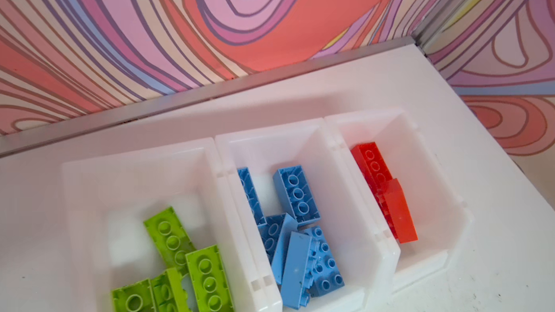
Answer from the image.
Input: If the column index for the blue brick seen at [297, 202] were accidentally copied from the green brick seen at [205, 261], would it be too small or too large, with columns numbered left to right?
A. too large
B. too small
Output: B
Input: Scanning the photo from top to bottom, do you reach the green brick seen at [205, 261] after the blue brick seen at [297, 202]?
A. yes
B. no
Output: A
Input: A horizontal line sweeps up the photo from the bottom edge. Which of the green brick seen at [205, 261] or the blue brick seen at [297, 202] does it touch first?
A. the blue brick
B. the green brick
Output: B
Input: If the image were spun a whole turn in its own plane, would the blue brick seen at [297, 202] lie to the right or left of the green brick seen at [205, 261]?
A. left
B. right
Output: B
